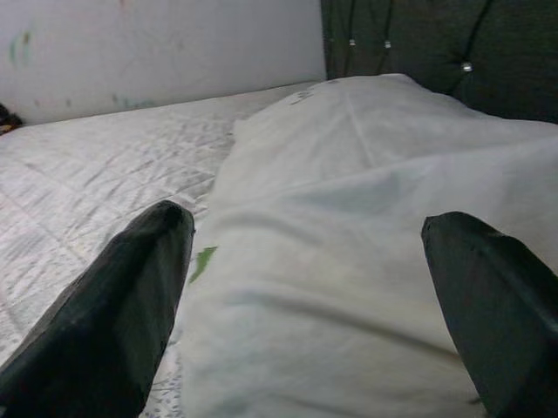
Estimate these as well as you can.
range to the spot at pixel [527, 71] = 33.7 centimetres
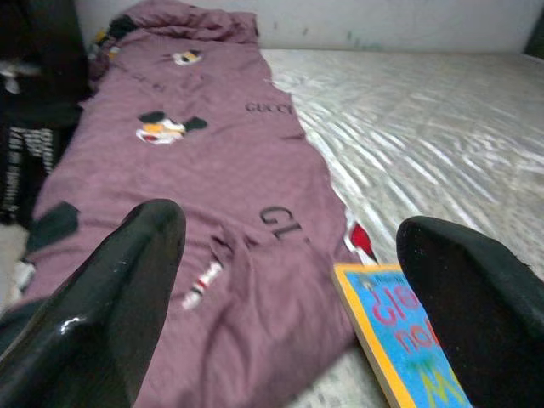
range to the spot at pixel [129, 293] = 6.4 centimetres
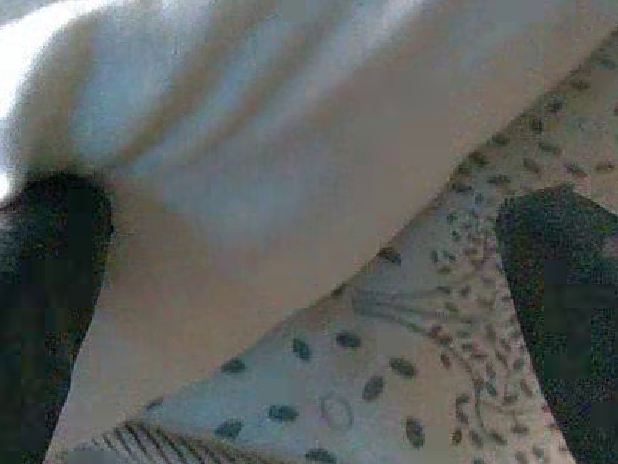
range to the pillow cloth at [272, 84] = 8.8 centimetres
